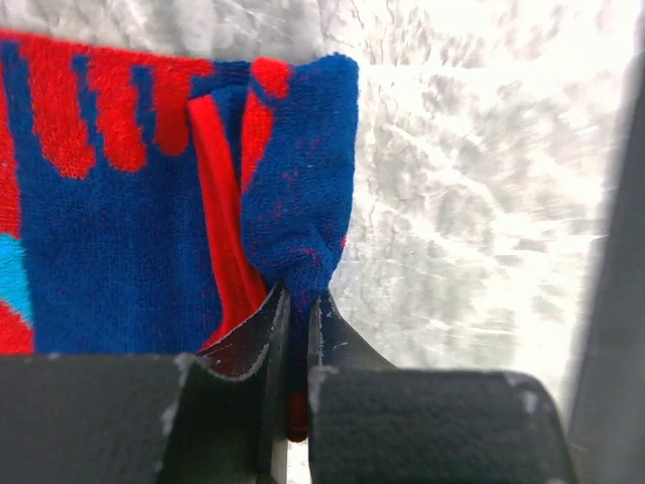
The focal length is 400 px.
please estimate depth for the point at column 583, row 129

approx. 19.1 cm

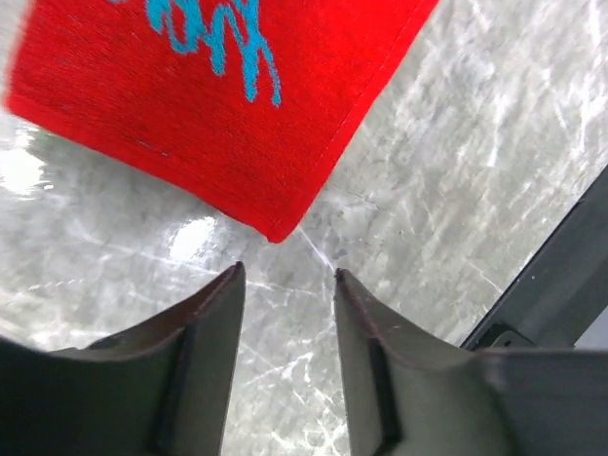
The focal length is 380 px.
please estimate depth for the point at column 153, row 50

approx. 13.8 cm

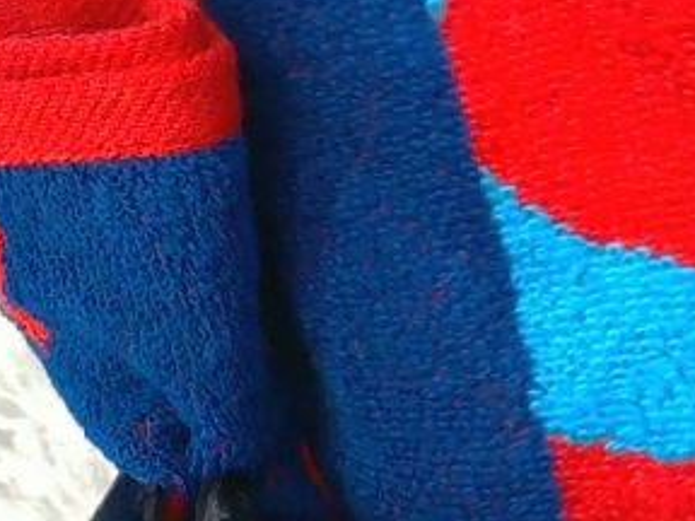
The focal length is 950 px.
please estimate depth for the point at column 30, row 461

approx. 23.1 cm

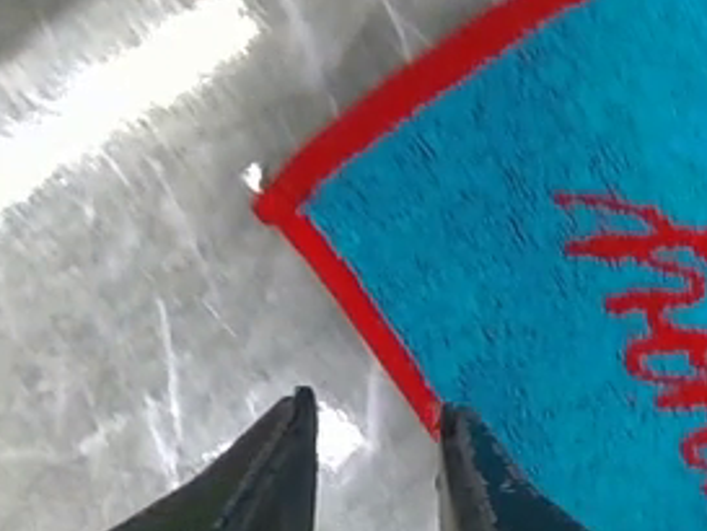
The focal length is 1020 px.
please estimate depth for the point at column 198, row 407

approx. 22.3 cm

